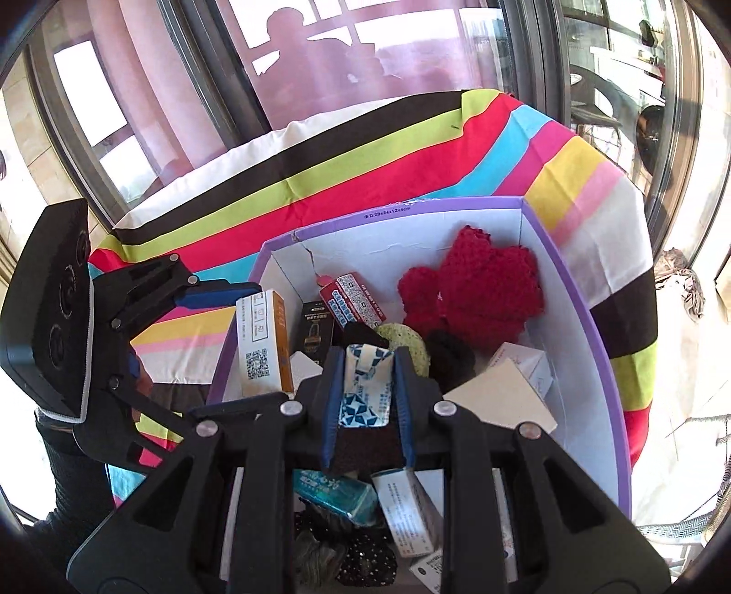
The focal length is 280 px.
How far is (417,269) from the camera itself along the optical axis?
10.25 inches

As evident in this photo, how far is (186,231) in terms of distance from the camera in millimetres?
476

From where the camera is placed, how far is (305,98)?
0.449m

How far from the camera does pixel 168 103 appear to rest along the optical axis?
43.2 cm

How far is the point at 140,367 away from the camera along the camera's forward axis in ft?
0.436

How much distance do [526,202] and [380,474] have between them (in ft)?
0.742

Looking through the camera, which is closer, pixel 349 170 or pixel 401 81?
pixel 349 170

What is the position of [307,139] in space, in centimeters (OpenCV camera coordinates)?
(-9.5, -21.9, 37.4)

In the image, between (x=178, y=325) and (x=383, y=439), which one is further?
(x=178, y=325)

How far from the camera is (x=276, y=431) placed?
0.218 ft

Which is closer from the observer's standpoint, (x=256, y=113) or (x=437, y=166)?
(x=437, y=166)

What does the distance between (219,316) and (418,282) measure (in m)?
0.302

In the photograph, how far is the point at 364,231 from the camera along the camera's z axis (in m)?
0.248

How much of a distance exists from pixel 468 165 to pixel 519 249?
0.190m

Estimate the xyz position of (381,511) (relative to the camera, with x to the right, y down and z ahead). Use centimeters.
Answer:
(0.8, 15.8, 14.8)

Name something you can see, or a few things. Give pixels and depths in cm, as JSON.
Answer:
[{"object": "blue-white sachet", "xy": [366, 389], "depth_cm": 11.1}]

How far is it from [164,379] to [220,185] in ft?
1.113

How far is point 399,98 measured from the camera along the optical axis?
334mm
